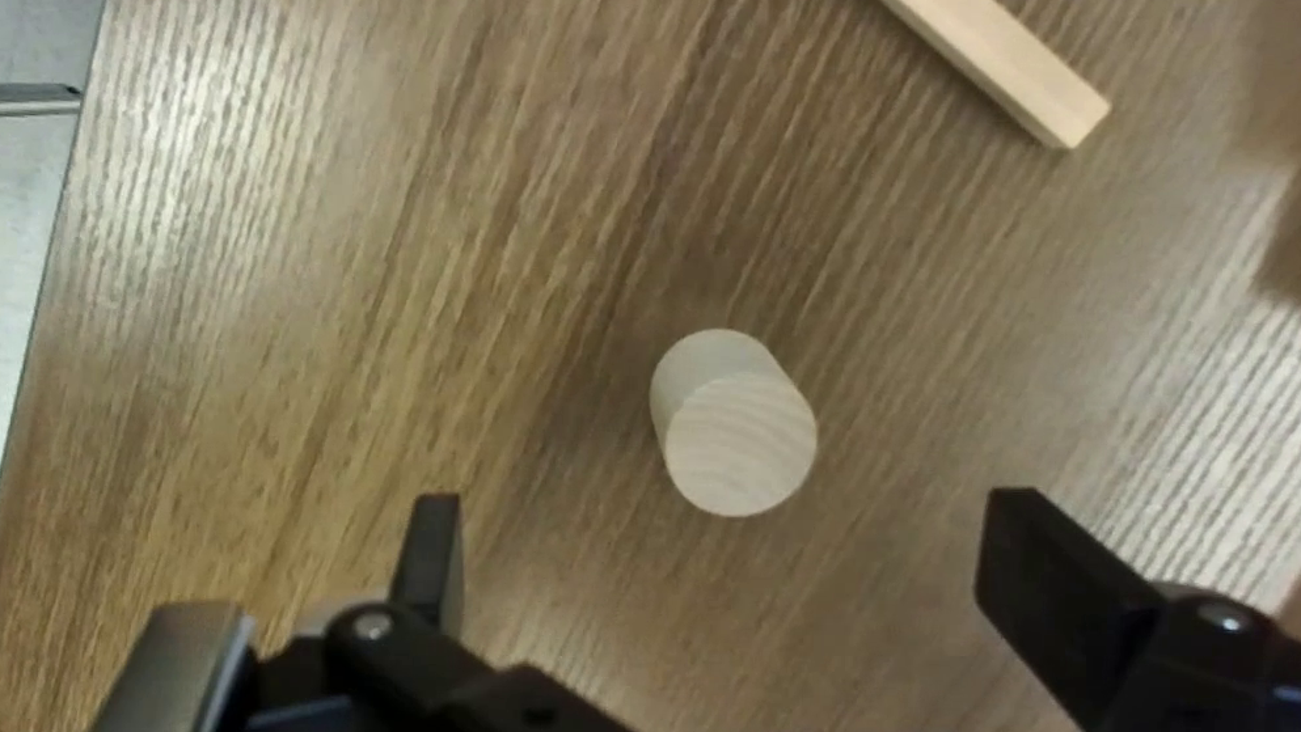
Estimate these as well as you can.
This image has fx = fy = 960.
Input: What is the distance between the camera and the cylindrical block near <727, 403>? Round it.
Output: 19 centimetres
Input: Could you tell me how long the cylindrical block near <727, 403> is in the real world? Round it.
Output: 4 centimetres
Input: How wide is the cylindrical block near <727, 403>, so I know how far to open the claw? Round it.
Output: 3 centimetres
